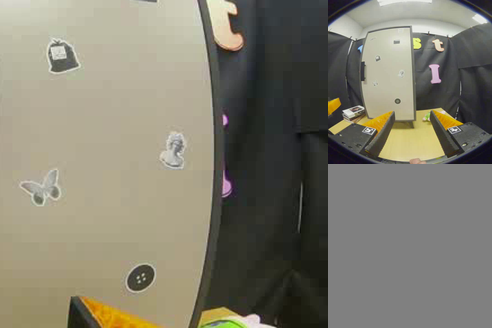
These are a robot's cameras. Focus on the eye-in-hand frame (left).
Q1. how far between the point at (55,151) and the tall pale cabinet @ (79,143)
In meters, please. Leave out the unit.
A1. 0.031

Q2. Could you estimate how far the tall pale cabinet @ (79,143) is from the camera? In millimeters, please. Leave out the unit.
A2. 419

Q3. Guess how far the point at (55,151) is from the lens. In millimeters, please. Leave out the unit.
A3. 406

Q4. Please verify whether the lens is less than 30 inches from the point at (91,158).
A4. yes

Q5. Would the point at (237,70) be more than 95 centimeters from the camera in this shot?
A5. yes

